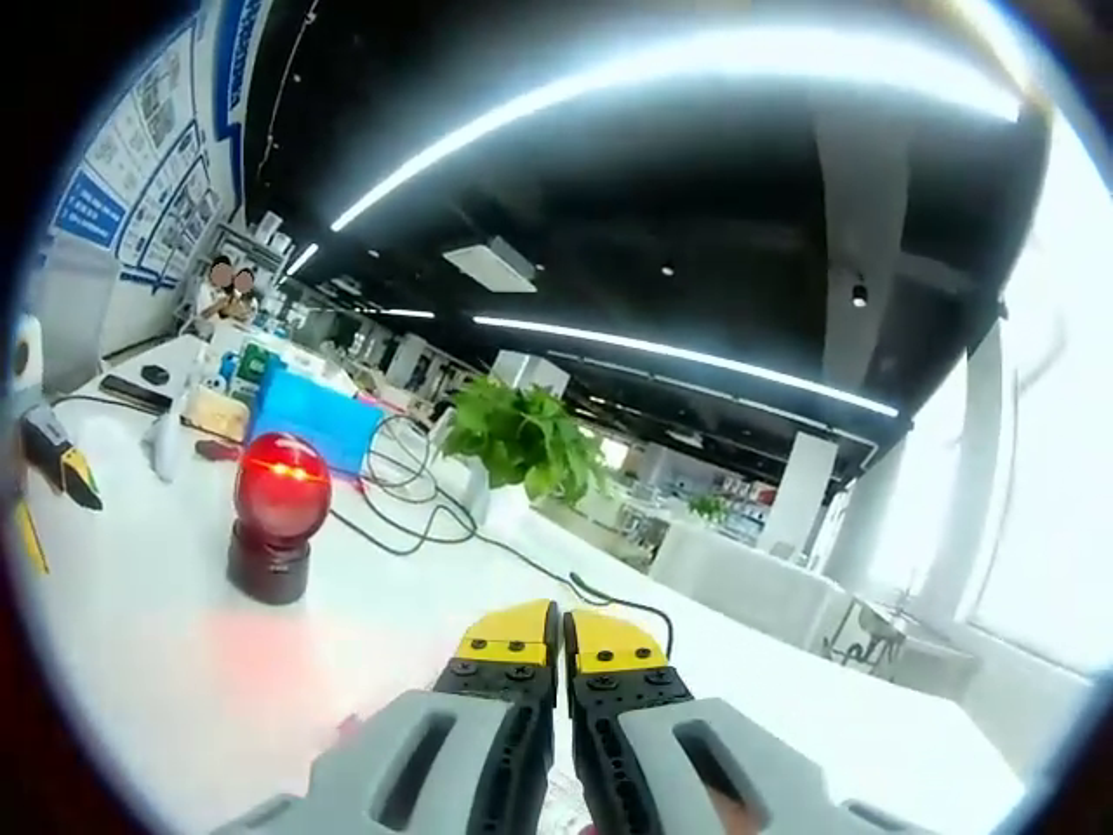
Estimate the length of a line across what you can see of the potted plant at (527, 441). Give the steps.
Real span ≈ 28.2 cm
Edge pixels: (446, 453), (582, 433)
Span in pixels = √((582 - 446)² + (453 - 433)²) = 137 px
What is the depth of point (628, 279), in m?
3.305
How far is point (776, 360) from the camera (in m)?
3.399
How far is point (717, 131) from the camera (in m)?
1.437
